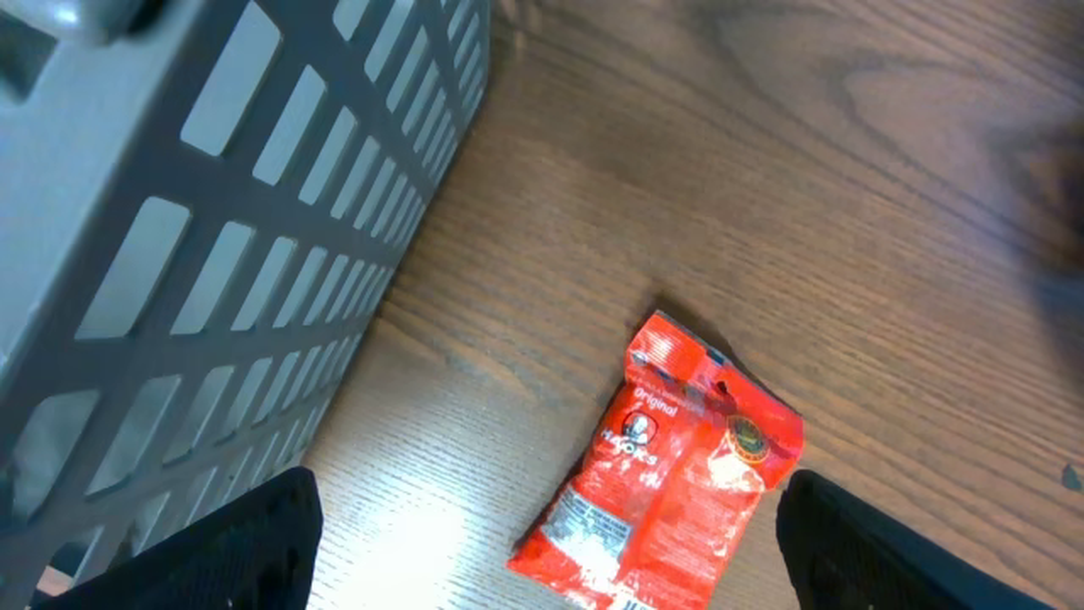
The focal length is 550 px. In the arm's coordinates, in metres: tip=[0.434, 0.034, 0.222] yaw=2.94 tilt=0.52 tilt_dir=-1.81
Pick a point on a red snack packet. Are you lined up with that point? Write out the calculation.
Red snack packet: pixel (630, 549)
Where the gripper would land: (534, 389)
Gap right in the image ≈ 0.051 m
Gap up in the image ≈ -0.080 m
Image right, in the arm's axes = (cos(yaw), sin(yaw)) = (cos(2.94), sin(2.94)) = (-0.980, 0.200)
Image up, in the arm's axes = (-sin(yaw), cos(yaw)) = (-0.200, -0.980)
Move = gap right × image right + gap up × image up = 0.051 × (-0.980, 0.200) + (-0.080) × (-0.200, -0.980) = (-0.034, 0.089) m
Goal = tip + move = (0.434, 0.034) + (-0.034, 0.089) = (0.400, 0.123) m
Distance to move = √((-0.034)² + 0.089²) = 0.095 m
Lined up (within 0.02 m)? 0.095 ≥ 0.02, so no
